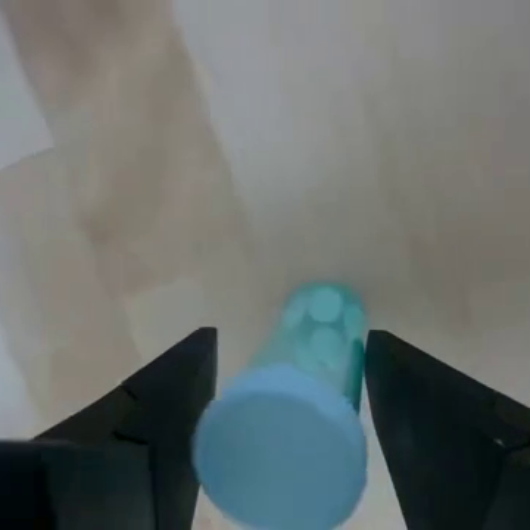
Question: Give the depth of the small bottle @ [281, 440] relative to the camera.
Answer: 73 millimetres

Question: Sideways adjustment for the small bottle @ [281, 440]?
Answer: Left by 5 millimetres

